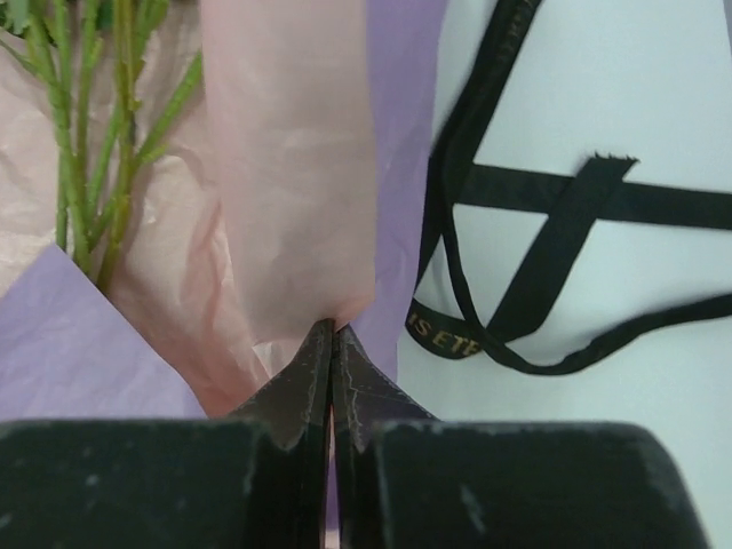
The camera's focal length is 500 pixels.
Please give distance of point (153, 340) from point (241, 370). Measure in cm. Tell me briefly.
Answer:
Approximately 4.4 cm.
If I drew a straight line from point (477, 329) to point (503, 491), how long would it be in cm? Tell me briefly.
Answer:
It's about 22.1 cm.
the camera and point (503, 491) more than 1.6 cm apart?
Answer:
Yes.
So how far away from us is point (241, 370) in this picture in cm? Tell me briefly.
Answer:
Close to 23.2 cm.
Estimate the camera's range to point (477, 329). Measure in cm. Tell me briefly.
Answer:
It's roughly 24.7 cm from the lens.
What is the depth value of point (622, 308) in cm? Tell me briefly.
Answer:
Somewhere near 28.2 cm.
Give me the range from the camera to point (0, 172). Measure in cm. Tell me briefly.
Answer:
22.4 cm.
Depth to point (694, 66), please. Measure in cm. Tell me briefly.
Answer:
About 32.3 cm from the camera.
